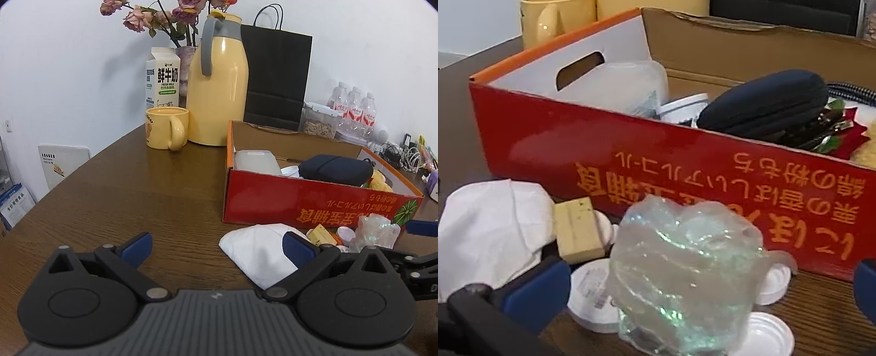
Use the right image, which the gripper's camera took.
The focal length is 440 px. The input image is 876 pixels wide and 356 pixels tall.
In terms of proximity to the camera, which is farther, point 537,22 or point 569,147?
point 537,22

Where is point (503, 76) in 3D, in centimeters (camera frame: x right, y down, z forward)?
(-10.7, -6.8, 27.9)

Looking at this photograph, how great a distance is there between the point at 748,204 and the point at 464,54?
1.098 meters

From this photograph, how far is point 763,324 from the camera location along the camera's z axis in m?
0.173

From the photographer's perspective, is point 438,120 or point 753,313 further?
point 438,120

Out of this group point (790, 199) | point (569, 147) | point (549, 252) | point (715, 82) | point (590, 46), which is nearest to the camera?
point (790, 199)

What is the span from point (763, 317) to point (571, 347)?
0.084 m

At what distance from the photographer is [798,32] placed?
1.175 ft

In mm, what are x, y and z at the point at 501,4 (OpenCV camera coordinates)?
(-374, -397, 918)

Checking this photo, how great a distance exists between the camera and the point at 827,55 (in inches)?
14.02

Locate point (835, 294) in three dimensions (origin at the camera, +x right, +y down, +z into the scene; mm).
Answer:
(85, 58, 195)

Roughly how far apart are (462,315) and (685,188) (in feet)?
0.481

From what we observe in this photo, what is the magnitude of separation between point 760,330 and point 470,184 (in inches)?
8.66

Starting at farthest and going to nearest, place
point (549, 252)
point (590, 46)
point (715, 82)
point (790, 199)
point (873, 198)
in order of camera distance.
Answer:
point (715, 82)
point (590, 46)
point (549, 252)
point (790, 199)
point (873, 198)

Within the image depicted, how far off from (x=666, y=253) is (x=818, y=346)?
8.4 cm

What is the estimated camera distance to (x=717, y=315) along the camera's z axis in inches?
5.93

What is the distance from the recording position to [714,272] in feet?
0.485

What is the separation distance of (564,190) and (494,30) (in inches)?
34.24

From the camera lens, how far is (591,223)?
0.701ft

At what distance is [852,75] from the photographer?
35.2 centimetres

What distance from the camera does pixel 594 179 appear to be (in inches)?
9.50

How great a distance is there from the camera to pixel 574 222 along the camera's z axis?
215mm

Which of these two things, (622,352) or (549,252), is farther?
(549,252)
